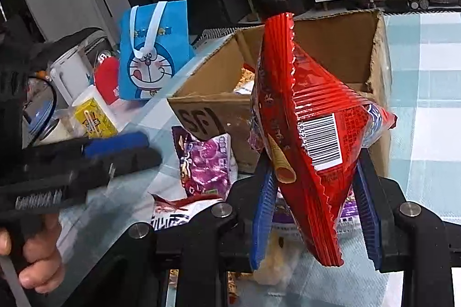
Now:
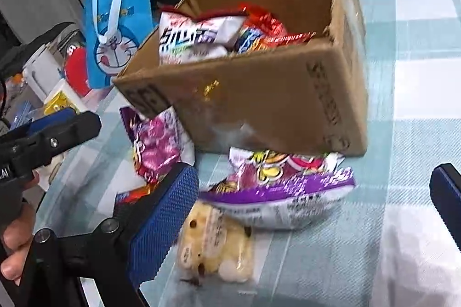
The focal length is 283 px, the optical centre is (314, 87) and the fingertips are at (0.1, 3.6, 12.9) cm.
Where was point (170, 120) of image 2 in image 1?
[223, 144]
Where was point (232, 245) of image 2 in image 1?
[269, 254]
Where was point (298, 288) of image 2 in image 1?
[323, 292]
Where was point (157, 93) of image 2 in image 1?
[212, 116]
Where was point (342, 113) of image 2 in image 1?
[372, 152]
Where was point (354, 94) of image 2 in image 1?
[383, 136]
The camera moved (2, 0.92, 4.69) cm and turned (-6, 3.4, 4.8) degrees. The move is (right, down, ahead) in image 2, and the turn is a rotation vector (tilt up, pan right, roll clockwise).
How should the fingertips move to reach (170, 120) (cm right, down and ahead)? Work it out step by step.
Same point in image 1: (223, 144)
Lens distortion: too large to triangulate
Depth by eye ≈ 22.5 cm
Right of the camera ≈ -12.7 cm
Down from the camera ≈ 2.9 cm
From the fingertips = (right, down, depth) − fingertips = (-12.7, 2.9, 22.5) − (0.1, 3.6, 12.9) = (-12.8, -0.7, 9.6) cm
Would the fingertips close on that exact spot? no
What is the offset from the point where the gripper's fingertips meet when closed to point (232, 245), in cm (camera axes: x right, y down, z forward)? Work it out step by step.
Same point in image 1: (269, 254)
Lens distortion: too large to triangulate
Depth by eye ≈ 18.3 cm
Right of the camera ≈ -6.2 cm
Down from the camera ≈ 11.9 cm
From the fingertips = (right, down, depth) − fingertips = (-6.2, 11.9, 18.3) − (0.1, 3.6, 12.9) = (-6.3, 8.3, 5.4) cm
Would the fingertips close on that exact spot? no
